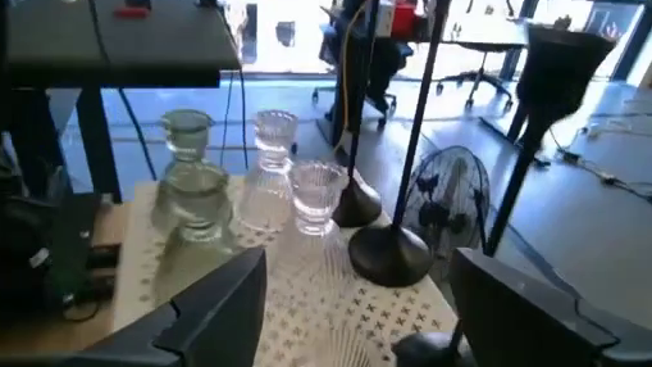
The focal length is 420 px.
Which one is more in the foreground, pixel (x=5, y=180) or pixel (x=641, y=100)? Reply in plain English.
Looks like pixel (x=5, y=180).
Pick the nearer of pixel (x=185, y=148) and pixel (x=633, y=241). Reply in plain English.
The closer one is pixel (x=185, y=148).
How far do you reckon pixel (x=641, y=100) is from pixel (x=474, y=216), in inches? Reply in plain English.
Around 151.4 inches, point to point.
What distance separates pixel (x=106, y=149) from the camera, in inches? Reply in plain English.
Depth: 46.0 inches.
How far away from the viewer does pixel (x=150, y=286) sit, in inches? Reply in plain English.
About 11.3 inches.
